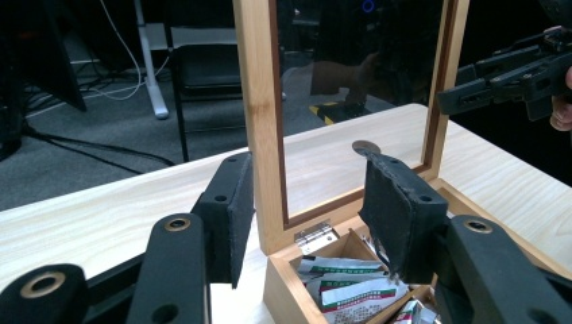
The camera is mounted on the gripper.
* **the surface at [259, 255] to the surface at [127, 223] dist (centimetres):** 16
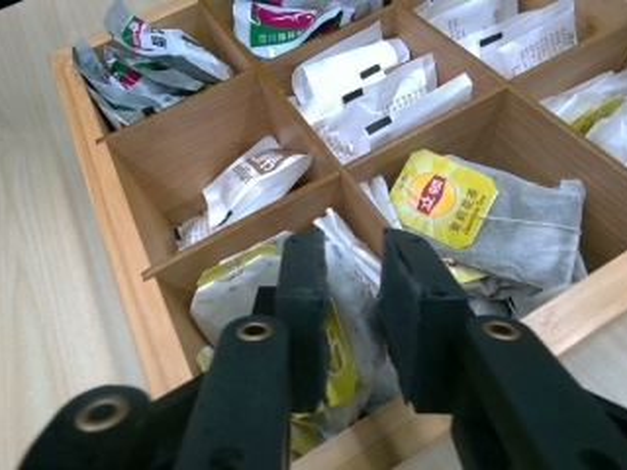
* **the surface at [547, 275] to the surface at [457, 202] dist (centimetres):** 4
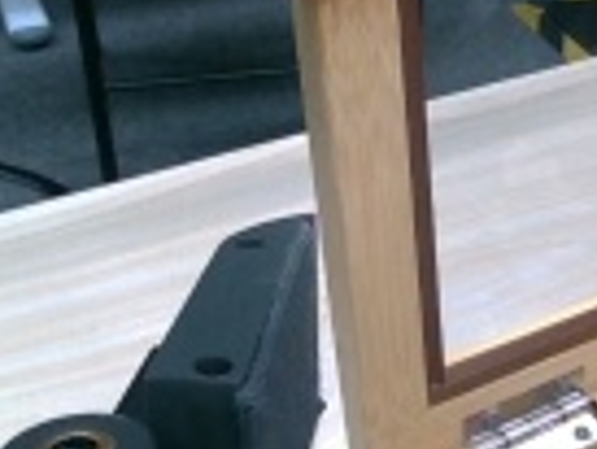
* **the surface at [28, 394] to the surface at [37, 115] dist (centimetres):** 124
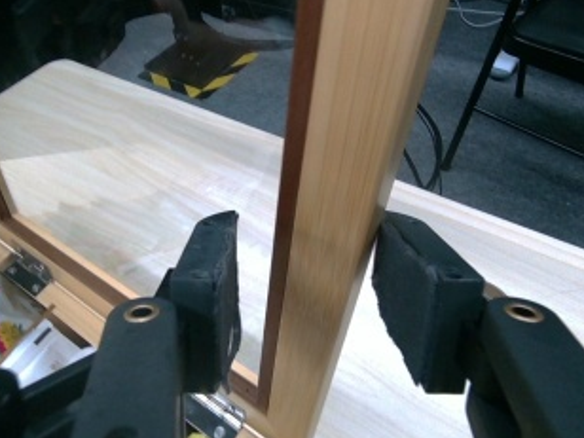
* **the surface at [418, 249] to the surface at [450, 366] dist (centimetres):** 2
